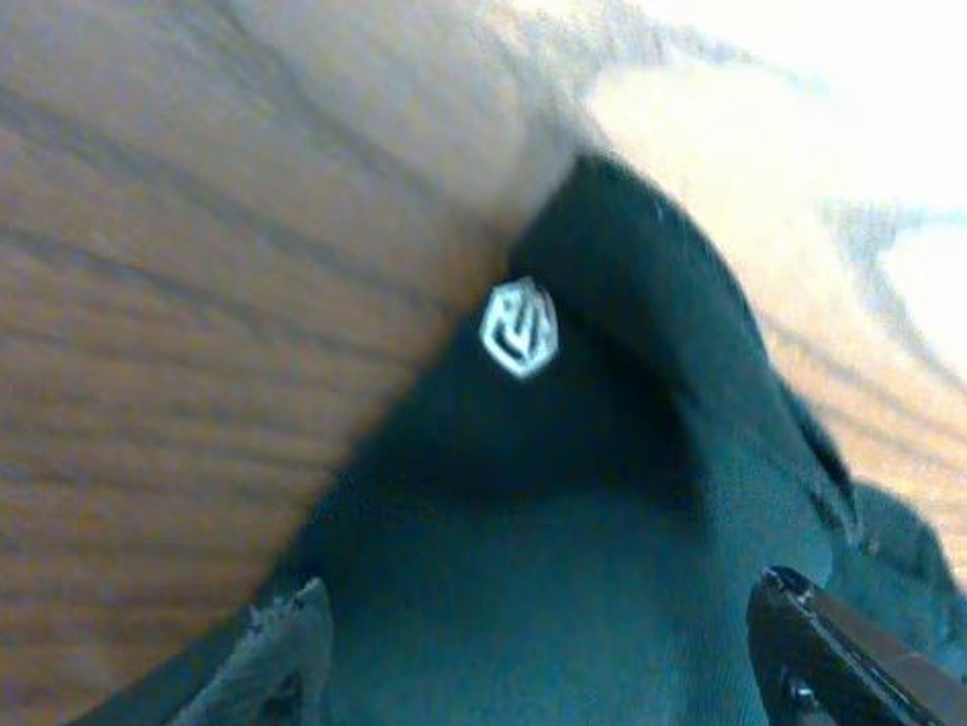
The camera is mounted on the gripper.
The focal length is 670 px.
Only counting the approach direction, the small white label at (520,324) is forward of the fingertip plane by 4 cm.
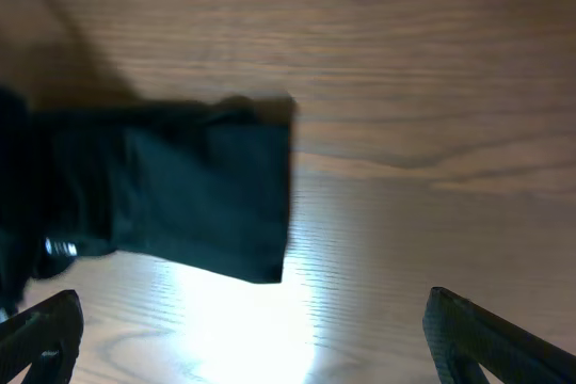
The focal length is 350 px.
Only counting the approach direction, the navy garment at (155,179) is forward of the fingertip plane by 20 cm.
